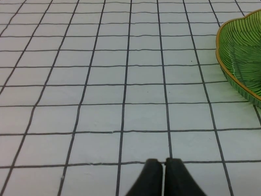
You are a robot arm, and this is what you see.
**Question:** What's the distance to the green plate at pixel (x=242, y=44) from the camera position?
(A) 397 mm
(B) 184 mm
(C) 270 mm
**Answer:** (A)

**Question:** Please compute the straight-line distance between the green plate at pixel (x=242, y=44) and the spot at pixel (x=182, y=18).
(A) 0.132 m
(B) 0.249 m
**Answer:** (A)

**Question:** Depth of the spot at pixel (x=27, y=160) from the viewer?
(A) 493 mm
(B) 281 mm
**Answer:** (B)

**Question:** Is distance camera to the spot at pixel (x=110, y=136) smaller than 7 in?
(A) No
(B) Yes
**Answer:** (A)

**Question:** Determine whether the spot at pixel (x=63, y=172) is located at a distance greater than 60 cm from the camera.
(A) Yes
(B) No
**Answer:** (B)

